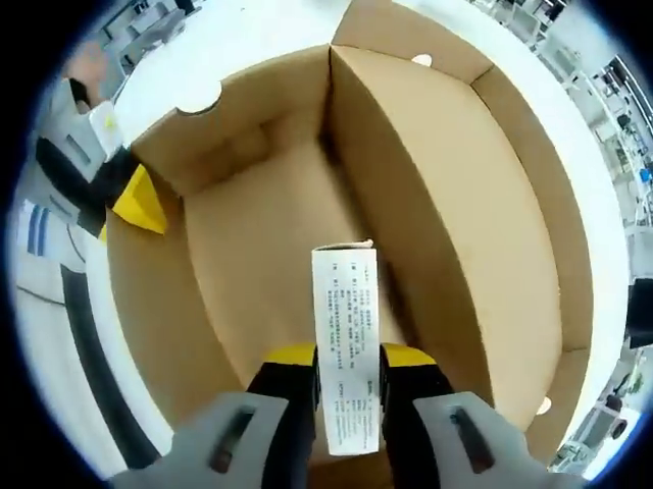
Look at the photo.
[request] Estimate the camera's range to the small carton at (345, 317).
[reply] 0.089 m
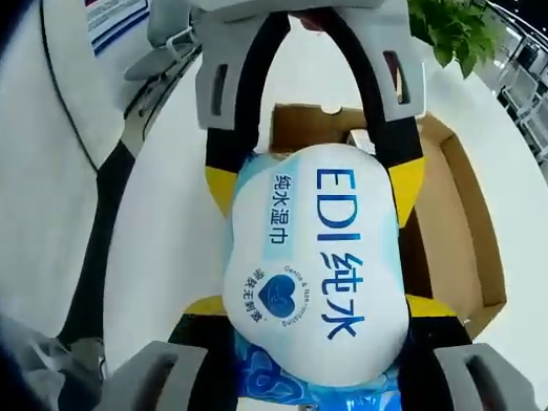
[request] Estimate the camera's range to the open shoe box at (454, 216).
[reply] 0.225 m
